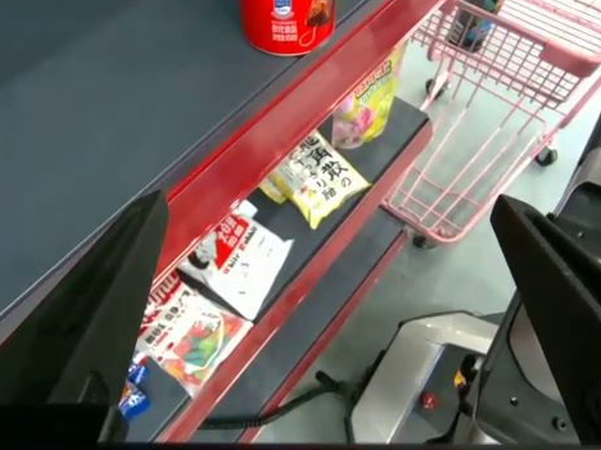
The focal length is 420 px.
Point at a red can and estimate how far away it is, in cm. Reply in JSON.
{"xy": [289, 14], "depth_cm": 25.6}
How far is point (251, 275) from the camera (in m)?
0.629
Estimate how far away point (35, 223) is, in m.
0.224
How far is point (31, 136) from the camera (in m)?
0.250
